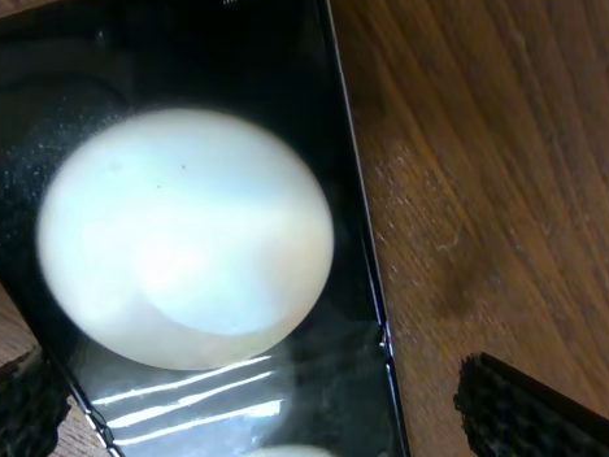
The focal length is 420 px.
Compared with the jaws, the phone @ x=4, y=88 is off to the left.
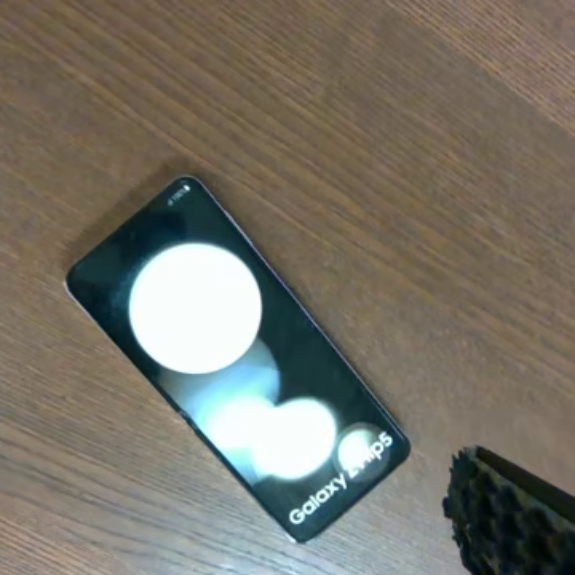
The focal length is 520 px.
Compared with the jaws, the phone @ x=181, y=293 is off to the left.
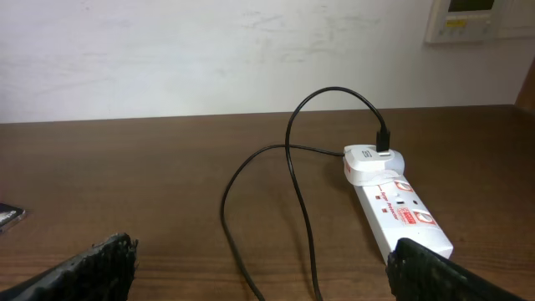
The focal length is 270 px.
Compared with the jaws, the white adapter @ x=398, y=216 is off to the right.
